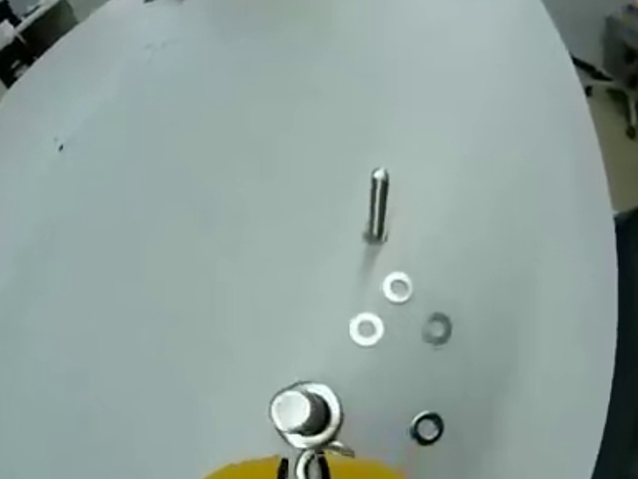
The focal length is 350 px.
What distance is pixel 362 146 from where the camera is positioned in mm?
277

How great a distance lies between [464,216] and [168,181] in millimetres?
239

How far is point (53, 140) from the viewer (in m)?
0.366

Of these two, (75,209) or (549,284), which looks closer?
(549,284)

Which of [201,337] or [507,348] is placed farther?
[201,337]

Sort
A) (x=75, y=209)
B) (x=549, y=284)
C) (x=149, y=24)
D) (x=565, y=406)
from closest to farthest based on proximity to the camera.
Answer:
(x=565, y=406) < (x=549, y=284) < (x=75, y=209) < (x=149, y=24)

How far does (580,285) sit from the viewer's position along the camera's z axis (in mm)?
201

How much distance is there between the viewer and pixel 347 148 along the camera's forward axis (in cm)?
27.7

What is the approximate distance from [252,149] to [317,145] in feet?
0.177

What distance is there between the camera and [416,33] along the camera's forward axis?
14.96 inches

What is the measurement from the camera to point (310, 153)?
27.7 centimetres

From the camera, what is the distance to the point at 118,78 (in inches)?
16.31

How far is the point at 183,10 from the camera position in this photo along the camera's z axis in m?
0.530

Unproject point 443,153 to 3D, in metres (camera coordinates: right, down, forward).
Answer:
(0.100, -0.073, 0.268)

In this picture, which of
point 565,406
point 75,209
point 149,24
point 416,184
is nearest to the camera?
point 565,406

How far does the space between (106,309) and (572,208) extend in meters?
0.377

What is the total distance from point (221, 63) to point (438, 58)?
249 mm

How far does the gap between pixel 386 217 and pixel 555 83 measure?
31.6 cm

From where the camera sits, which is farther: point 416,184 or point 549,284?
point 416,184

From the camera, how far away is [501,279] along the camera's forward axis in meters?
0.210

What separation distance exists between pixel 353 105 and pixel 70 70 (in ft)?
1.916

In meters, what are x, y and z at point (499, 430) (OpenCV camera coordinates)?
(0.108, 0.105, 0.162)

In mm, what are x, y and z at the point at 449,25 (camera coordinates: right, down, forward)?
(180, -303, 395)
